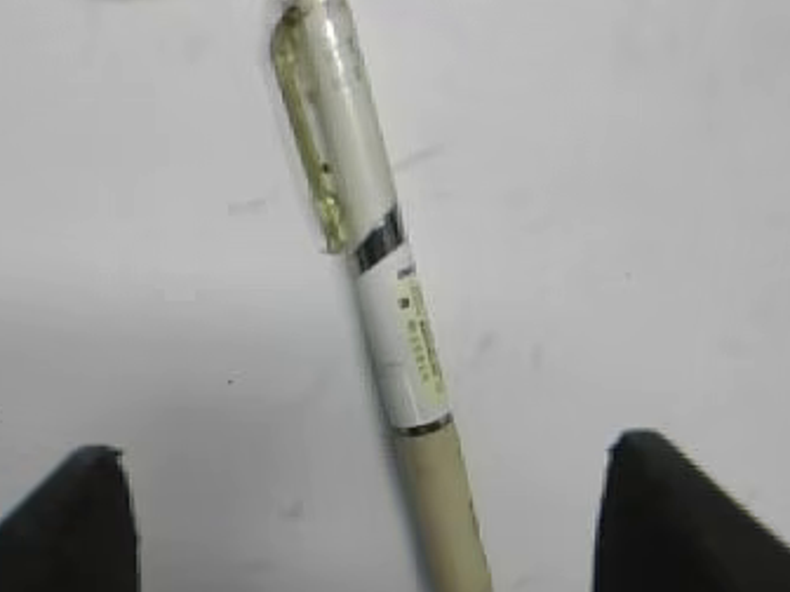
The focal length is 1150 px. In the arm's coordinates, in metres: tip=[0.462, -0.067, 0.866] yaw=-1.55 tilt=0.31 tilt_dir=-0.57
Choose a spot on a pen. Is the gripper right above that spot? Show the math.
Pen: pixel (318, 59)
Spot straight below the gripper: (272, 334)
Offset right in the image ≈ 0.009 m
Offset up in the image ≈ 0.051 m
Image right, in the arm's axes = (cos(yaw), sin(yaw)) = (cos(-1.55), sin(-1.55)) = (0.021, -1.000)
Image up, in the arm's axes = (-sin(yaw), cos(yaw)) = (1.000, 0.021)
Move = offset right × image right + offset up × image up = 0.009 × (0.021, -1.000) + 0.051 × (1.000, 0.021) = (0.051, -0.008) m
Goal = tip + move = (0.462, -0.067) + (0.051, -0.008) = (0.513, -0.075) m
Length of the move = √(0.051² + (-0.008)²) = 0.052 m
Lined up (within 0.02 m)? 0.052 ≥ 0.02, so no
